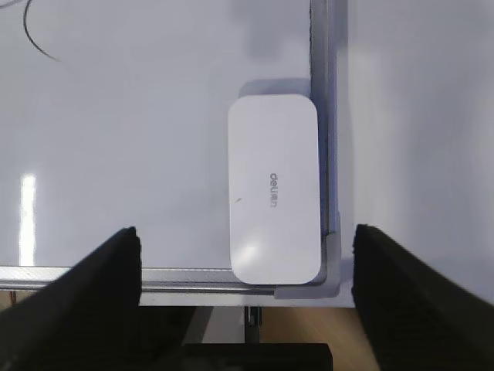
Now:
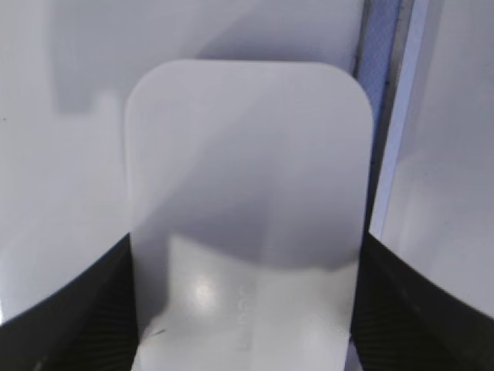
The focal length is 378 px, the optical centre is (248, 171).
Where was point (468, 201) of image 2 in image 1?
[383, 160]
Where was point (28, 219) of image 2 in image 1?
[162, 182]
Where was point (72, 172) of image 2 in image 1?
[185, 157]
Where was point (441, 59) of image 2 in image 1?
[349, 92]
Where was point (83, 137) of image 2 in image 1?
[191, 139]
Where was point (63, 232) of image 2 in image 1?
[178, 189]
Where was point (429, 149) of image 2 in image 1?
[355, 134]
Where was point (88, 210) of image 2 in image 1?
[191, 176]
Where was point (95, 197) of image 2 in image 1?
[194, 169]
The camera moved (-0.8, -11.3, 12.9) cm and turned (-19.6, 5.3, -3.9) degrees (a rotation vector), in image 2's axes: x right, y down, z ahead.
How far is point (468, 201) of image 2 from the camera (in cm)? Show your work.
Same point in image 1: (383, 160)
Lens distortion: small
Without the rotation = (383, 160) rotated by (19.6, -5.3, 3.9) degrees = (357, 35)
Disparity in y = 35 - 201 = -166 px
Pixels from centre = 35 - 171 = -136 px
Depth = (focal length · move down - pixels from centre · move ahead) / disparity = (378 · (-11.3) - (-136) · 12.9) / (-166) = (-4271.4 - (-1754.4)) / (-166) = -2517 / (-166) = 15.2 cm
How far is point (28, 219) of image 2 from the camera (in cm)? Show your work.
Same point in image 1: (162, 182)
Lens distortion: small
Without the rotation = (162, 182) rotated by (19.6, -5.3, 3.9) degrees = (122, 39)
Disparity in y = 39 - 219 = -180 px
Pixels from centre = 39 - 171 = -132 px
Depth = (focal length · move down - pixels from centre · move ahead) / disparity = (378 · (-11.3) - (-132) · 12.9) / (-180) = (-4271.4 - (-1702.8)) / (-180) = -2568.6 / (-180) = 14.3 cm
